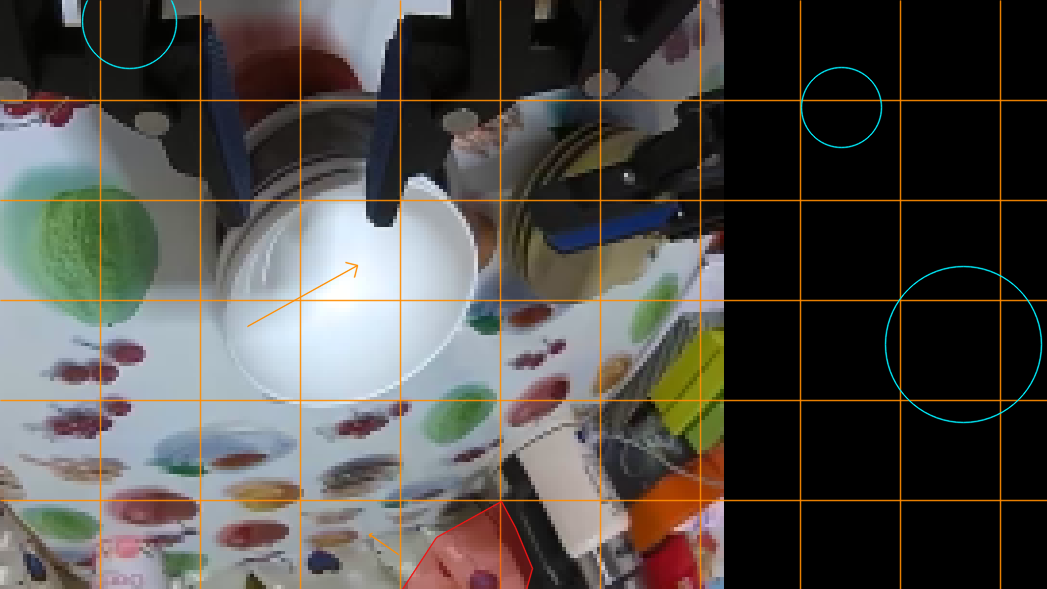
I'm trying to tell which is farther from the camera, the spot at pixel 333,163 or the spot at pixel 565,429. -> spot at pixel 565,429
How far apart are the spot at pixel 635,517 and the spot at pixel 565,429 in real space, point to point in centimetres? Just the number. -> 23.9
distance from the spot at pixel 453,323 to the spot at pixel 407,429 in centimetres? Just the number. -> 26.4
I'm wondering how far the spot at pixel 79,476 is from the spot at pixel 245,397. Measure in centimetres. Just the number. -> 17.7
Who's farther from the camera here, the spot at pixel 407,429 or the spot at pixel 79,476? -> spot at pixel 407,429
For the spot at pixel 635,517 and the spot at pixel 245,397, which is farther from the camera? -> spot at pixel 635,517
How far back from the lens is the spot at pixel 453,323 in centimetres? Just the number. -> 21.9
